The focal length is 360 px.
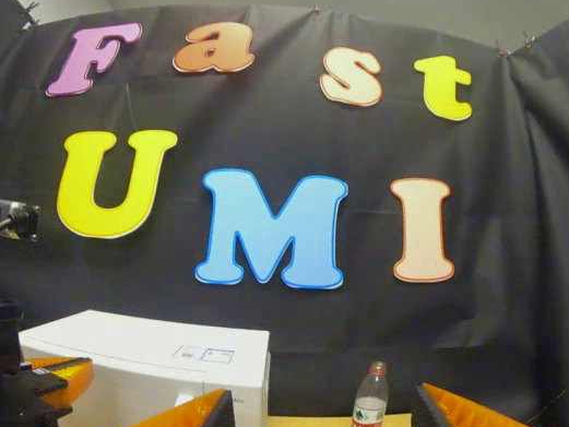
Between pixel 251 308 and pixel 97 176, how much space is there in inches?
21.30

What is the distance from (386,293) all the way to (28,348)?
0.75 m

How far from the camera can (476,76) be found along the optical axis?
95.6 centimetres

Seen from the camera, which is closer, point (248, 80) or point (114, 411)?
point (114, 411)

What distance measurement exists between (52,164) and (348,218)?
2.655 feet

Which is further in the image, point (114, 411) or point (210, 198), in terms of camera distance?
point (210, 198)

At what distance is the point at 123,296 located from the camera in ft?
2.46

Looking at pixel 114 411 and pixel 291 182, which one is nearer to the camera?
pixel 114 411

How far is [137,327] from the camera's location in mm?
613

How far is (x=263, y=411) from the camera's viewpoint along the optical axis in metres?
0.43

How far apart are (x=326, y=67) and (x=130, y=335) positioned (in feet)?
2.94

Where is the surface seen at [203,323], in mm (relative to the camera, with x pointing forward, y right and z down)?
(750, -189, 280)

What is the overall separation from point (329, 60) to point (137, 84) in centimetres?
54.9

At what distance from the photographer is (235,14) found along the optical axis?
3.151 feet

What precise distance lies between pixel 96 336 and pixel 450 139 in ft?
3.26

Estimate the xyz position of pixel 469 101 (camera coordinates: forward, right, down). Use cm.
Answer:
(93.3, 55.6, -41.2)

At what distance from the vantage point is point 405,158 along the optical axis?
870mm

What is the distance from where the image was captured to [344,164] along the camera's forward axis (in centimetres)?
85.8

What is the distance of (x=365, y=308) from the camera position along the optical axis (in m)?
0.78

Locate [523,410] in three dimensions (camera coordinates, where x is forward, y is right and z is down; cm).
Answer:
(65.6, 65.1, 60.3)

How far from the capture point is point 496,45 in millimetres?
1053
